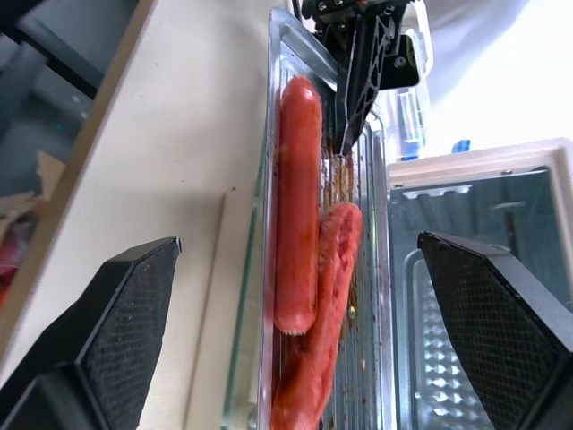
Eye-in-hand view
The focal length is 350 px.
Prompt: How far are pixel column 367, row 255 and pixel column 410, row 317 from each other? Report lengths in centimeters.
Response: 25.8

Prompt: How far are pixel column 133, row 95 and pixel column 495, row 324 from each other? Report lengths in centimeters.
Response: 19.7

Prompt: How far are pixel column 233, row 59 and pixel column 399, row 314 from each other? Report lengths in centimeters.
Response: 35.6

